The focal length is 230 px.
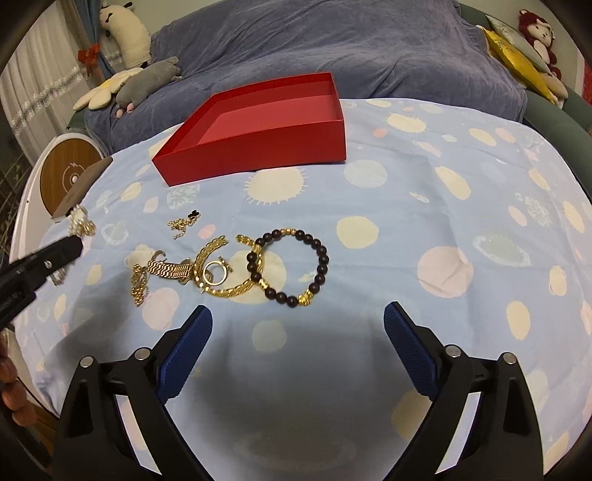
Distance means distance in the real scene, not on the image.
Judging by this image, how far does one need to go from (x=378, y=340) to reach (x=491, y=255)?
12.8 centimetres

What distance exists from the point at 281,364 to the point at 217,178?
21.8cm

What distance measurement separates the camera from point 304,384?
0.395 feet

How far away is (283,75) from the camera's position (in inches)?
26.19

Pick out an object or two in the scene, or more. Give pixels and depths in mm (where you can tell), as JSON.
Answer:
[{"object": "gold leaf-pattern bangle", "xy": [236, 290]}, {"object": "dark beaded bracelet", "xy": [292, 265]}, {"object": "open red tray", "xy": [258, 152], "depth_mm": 230}, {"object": "black charm", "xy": [184, 222], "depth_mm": 223}, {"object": "gold watch-style band", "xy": [168, 270]}]

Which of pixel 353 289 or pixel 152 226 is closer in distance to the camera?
pixel 353 289

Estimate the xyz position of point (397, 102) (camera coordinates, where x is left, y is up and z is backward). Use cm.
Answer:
(-18.7, 25.4, -33.5)

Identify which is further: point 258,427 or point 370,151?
point 370,151

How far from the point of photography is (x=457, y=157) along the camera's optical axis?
22.2 cm

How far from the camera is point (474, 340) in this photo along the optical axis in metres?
0.111

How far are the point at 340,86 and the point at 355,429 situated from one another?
86.8cm

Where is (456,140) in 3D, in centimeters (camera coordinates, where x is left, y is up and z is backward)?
(-22.9, 14.3, -24.5)

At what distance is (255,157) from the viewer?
9.30 inches

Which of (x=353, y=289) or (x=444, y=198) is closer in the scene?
(x=353, y=289)

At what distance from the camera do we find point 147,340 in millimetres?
148

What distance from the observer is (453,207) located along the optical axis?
179mm

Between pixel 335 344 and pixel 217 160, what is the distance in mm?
223

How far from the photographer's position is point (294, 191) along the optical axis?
223 mm
